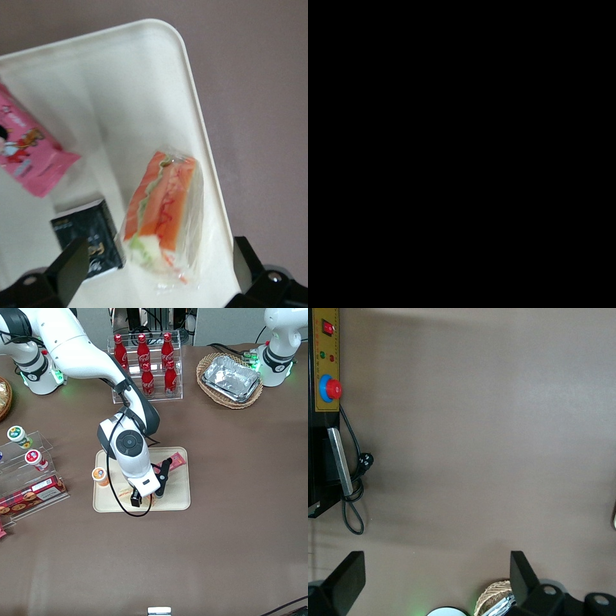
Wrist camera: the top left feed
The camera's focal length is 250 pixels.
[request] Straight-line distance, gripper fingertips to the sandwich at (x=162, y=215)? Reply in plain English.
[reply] The straight-line distance between the gripper tips and the sandwich at (x=162, y=215) is 0.9 in.
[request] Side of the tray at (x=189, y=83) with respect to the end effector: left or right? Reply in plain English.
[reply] In this image, the tray at (x=189, y=83) sits on the gripper's right.
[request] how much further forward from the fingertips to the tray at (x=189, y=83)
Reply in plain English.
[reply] Counting only the direction the gripper points, the tray at (x=189, y=83) is ahead of the jaw tips by 4.7 in.
